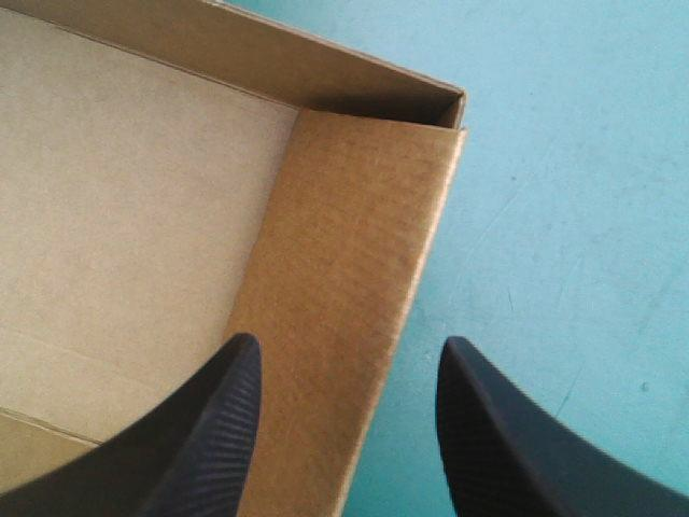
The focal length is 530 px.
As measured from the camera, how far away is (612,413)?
0.251 meters

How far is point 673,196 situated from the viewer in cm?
24.6

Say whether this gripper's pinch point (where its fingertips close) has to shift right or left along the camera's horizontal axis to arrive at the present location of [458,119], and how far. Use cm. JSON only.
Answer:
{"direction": "right", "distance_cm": 3.0}

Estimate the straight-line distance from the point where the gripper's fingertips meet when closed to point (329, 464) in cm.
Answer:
3.5

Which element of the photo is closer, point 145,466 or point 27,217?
point 145,466

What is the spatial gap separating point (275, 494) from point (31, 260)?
159mm

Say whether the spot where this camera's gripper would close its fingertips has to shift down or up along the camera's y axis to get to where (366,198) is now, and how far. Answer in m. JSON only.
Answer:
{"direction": "up", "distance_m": 0.043}

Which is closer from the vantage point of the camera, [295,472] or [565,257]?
[295,472]

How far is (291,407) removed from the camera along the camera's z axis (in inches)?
6.54

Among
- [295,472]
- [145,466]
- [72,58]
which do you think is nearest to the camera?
[145,466]

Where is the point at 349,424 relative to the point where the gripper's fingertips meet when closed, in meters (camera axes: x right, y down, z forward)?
(0.000, 0.018, 0.017)

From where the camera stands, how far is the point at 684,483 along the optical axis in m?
0.254

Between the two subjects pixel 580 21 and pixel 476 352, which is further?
pixel 580 21

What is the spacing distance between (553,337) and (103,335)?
20.7cm

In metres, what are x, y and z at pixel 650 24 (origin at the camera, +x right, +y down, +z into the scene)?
(0.138, -0.094, 0.240)

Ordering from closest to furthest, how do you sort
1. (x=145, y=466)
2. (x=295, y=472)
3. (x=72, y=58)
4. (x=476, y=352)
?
(x=145, y=466)
(x=476, y=352)
(x=295, y=472)
(x=72, y=58)

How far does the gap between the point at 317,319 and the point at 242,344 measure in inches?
2.36

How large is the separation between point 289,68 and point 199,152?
77 mm

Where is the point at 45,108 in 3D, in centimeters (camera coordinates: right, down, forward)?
(-13.1, -5.5, 23.7)

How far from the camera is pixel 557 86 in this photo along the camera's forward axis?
24.1 cm

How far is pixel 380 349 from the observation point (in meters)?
0.136

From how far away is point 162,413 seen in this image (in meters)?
0.084

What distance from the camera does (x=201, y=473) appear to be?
7.8 cm

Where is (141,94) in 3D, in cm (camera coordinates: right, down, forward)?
(-8.9, -6.1, 23.7)

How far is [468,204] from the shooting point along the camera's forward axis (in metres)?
0.244

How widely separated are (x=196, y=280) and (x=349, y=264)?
10.8 centimetres

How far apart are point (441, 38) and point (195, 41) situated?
111 mm
